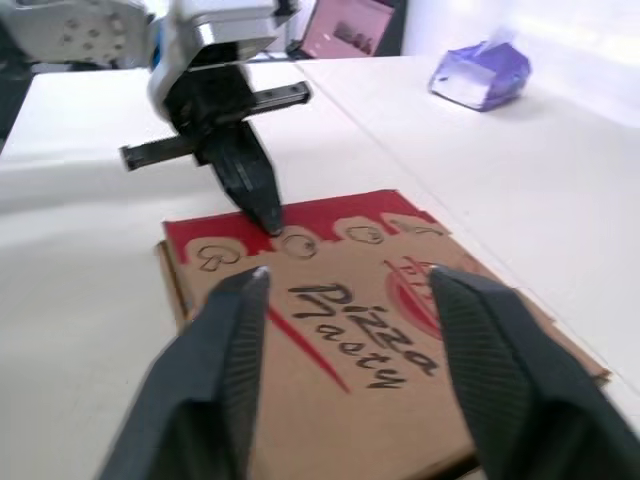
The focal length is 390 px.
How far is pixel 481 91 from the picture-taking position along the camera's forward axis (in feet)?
1.72

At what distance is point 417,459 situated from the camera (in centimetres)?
14.3

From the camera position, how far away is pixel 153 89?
0.773 ft

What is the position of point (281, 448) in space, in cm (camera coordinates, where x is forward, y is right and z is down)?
(13.8, -1.4, 7.6)

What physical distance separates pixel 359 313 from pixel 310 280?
0.107ft

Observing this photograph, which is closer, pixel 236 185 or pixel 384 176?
pixel 236 185

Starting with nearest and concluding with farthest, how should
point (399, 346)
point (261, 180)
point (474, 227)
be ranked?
point (399, 346), point (261, 180), point (474, 227)

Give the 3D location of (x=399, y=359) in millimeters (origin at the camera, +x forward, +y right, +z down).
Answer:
(180, 37, 57)

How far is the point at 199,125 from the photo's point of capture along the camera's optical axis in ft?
0.77

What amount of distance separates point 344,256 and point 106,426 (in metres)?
0.15

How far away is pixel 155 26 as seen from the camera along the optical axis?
246mm

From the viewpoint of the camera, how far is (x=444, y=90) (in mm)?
569

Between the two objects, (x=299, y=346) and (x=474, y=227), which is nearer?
(x=299, y=346)

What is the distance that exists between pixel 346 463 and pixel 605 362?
194mm

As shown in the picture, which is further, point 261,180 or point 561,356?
point 261,180

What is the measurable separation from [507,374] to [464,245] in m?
0.25

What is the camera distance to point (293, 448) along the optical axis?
0.14 m

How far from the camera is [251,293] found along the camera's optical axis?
0.254 ft

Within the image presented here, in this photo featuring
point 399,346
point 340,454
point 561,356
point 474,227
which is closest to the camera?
point 561,356

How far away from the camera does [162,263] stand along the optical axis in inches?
10.12

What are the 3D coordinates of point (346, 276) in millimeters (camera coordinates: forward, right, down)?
(220, 15, 22)

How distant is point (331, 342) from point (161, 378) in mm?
128

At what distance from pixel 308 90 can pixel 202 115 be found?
0.08m
